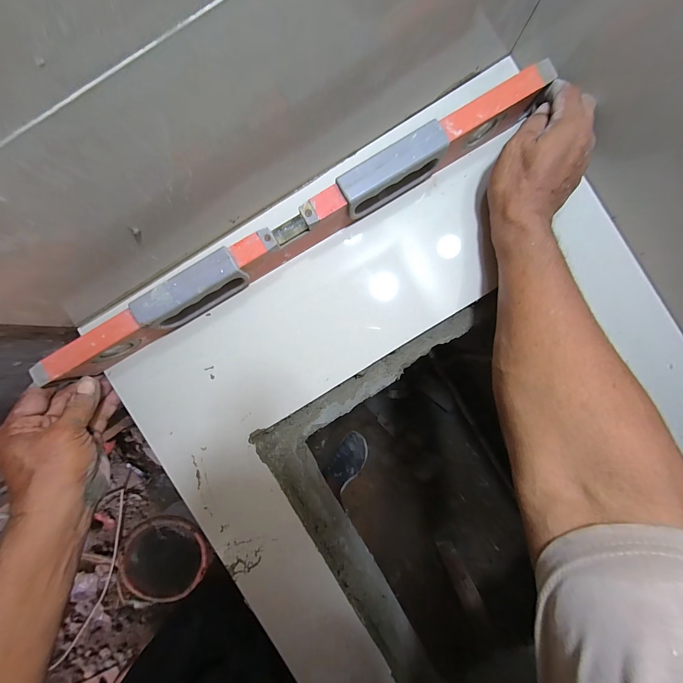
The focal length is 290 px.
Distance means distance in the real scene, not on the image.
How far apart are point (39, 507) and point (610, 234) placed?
2.108ft

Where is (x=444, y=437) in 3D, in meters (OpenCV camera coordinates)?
(0.418, 0.389, 1.180)

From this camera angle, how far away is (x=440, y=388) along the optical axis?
1213 mm

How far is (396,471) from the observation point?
1.146 metres

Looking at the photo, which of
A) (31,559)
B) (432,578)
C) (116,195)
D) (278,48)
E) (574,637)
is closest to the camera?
(574,637)

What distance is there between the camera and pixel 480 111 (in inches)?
11.22

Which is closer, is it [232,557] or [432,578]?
[232,557]

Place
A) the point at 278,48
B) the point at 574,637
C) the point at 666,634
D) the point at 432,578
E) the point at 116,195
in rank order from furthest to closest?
the point at 432,578 > the point at 278,48 > the point at 116,195 > the point at 574,637 > the point at 666,634

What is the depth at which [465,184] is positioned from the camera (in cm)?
33.8

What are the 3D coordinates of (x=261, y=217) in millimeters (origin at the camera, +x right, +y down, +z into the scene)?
(-94, -147, 342)

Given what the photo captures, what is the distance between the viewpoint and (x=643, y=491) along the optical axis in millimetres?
180

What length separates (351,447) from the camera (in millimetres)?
1126

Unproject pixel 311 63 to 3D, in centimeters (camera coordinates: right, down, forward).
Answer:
(-3.1, -28.9, 30.2)

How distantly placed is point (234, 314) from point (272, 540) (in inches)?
10.82

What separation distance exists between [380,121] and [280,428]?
0.391m

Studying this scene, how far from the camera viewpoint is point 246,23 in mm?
260

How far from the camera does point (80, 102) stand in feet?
0.508

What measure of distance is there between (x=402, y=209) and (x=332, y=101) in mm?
139

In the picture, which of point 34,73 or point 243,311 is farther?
point 243,311

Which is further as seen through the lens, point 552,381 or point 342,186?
point 342,186

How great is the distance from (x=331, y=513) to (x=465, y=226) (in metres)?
0.393

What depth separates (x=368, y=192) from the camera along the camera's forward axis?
0.941ft

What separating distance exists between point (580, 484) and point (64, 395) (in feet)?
1.624
